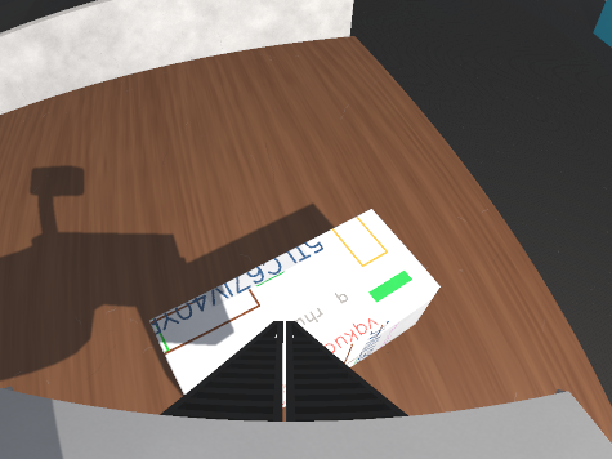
[request] How far is the box at pixel (x=307, y=288) from where the picture was taken? In millimetres, please. Use a full sentence.
[reply] From the lens, the box at pixel (x=307, y=288) is about 274 mm away.
[request] How long would a straight line from the surface at (x=411, y=374) to the box at pixel (x=307, y=288) be? In millimetres, please. Use a full sentence.
[reply] A string stretched from the surface at (x=411, y=374) to the box at pixel (x=307, y=288) would measure 121 mm.
[request] Can you tell how far the surface at (x=240, y=306) is from the camera? In millimetres, please. Use a full sentence.
[reply] From the lens, the surface at (x=240, y=306) is about 264 mm away.
[request] Which is the more faraway one, the surface at (x=157, y=4) or the surface at (x=420, y=47)? Use a full sentence.
[reply] Of the surface at (x=157, y=4) and the surface at (x=420, y=47), the more distant from the viewpoint is the surface at (x=420, y=47).
[request] How far back from the lens is the surface at (x=595, y=92)? In millimetres, please. Use a full sentence.
[reply] The surface at (x=595, y=92) appears at a camera distance of 1783 mm.
